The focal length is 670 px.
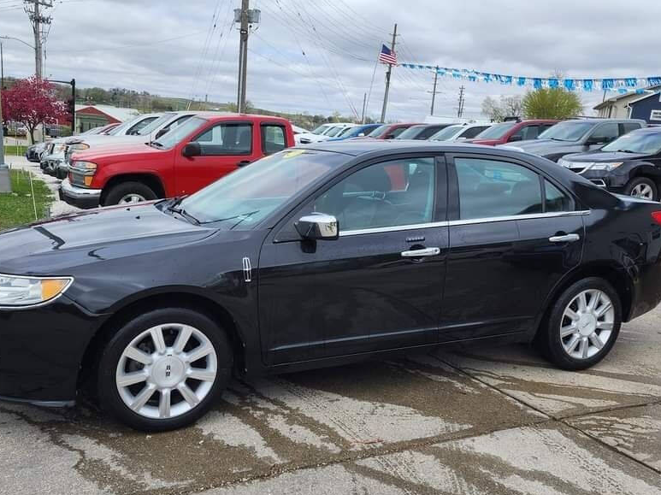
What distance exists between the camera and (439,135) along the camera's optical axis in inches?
830

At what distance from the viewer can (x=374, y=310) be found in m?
3.92

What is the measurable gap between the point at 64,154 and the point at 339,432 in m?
15.1

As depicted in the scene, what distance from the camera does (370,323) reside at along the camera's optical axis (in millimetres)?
3934

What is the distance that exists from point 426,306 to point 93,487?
2127 mm

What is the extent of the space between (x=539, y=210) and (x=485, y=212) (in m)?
0.47

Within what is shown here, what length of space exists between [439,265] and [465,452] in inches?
44.7

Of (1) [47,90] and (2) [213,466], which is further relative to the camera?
(1) [47,90]

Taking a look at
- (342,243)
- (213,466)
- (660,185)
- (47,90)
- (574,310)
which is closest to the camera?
(213,466)

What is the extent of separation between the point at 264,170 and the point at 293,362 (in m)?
1.49

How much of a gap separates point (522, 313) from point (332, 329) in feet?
4.66

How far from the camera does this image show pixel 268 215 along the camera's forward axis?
3.79 m

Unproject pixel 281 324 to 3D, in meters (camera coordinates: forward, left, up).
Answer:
(3.68, 0.27, -0.43)

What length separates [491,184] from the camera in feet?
14.6

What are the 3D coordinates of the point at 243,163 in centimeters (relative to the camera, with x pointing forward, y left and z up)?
(1002, 131, 126)

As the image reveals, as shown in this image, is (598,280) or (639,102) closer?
(598,280)

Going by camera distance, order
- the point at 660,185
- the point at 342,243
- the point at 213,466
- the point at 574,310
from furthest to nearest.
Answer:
the point at 660,185 → the point at 574,310 → the point at 342,243 → the point at 213,466

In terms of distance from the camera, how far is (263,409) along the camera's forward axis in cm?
388

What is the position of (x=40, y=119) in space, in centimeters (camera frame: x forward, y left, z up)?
(4162, 1825, 807)

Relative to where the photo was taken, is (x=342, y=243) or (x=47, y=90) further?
(x=47, y=90)

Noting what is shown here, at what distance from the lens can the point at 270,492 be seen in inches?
119

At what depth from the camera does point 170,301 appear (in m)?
3.48

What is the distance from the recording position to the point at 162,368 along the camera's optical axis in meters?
3.43
